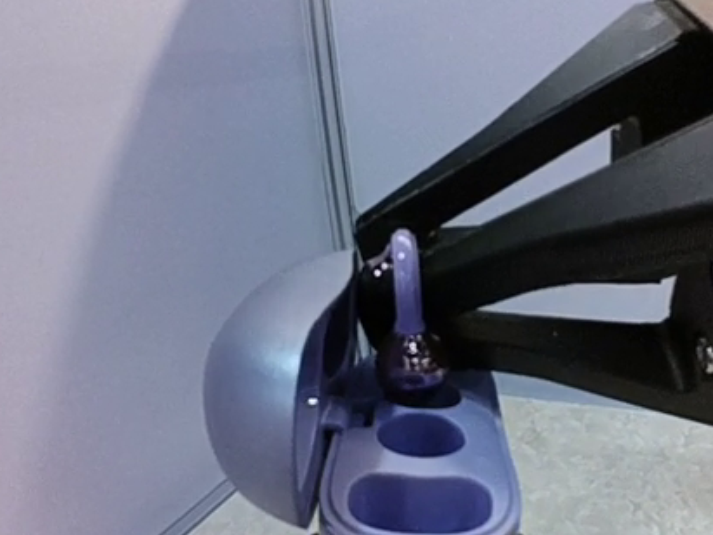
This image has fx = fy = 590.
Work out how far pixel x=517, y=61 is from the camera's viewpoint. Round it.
28 inches.
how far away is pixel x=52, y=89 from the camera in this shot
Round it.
20 inches.
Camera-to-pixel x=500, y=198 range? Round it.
27 inches.
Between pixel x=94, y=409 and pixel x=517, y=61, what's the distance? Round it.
26 inches.
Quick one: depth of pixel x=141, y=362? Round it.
25 inches.
